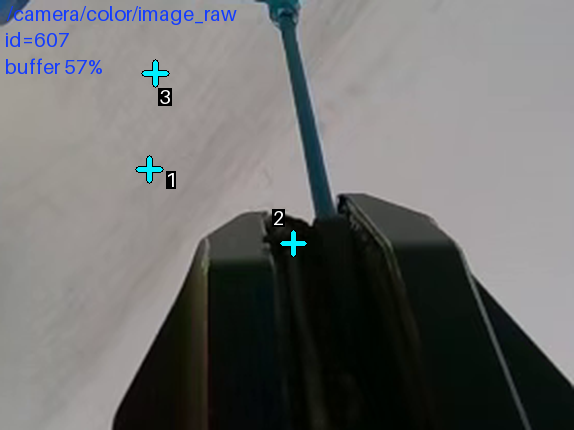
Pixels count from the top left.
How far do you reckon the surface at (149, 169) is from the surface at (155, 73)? The distance is about 97 millimetres.
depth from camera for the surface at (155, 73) 737 millimetres or so.
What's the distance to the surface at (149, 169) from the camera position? About 779 millimetres from the camera.
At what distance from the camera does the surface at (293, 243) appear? Roughly 82 millimetres from the viewpoint.
